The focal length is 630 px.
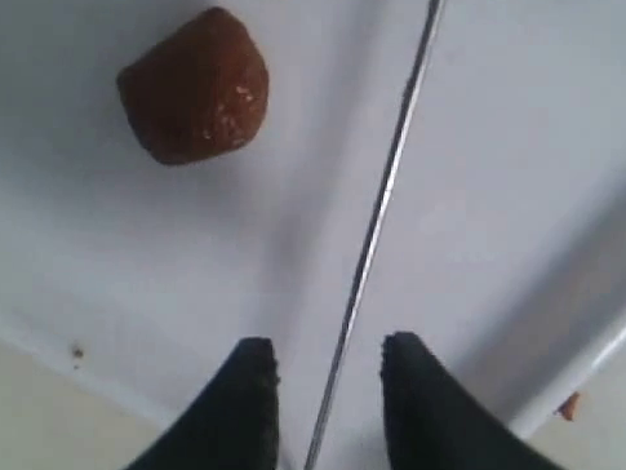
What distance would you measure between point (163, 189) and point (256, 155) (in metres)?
0.021

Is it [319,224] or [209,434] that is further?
[319,224]

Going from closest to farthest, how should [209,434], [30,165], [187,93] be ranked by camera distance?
[209,434], [187,93], [30,165]

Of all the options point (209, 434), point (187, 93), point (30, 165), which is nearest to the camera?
point (209, 434)

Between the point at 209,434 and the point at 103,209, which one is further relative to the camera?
the point at 103,209

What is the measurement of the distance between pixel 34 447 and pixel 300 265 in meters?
0.088

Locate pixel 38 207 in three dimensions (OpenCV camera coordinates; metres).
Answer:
(-0.059, -0.006, 0.137)

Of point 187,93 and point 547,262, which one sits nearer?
point 187,93

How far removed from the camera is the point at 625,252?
13.0 cm

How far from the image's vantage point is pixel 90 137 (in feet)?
0.427

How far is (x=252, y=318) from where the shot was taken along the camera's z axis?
0.145 meters

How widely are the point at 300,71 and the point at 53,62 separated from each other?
4.8cm

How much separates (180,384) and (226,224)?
0.043 meters

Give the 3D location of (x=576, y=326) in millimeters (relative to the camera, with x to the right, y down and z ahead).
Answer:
(56, 19, 136)

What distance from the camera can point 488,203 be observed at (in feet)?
0.428

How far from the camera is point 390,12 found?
0.117 m

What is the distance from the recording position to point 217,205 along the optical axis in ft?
0.441

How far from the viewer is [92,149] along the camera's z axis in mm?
131

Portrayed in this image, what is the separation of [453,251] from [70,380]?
0.318ft

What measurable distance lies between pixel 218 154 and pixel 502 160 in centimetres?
5.6

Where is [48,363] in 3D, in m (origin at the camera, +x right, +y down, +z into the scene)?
(-0.061, 0.030, 0.151)

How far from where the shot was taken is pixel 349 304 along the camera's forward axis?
0.142 metres

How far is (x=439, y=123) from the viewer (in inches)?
4.90
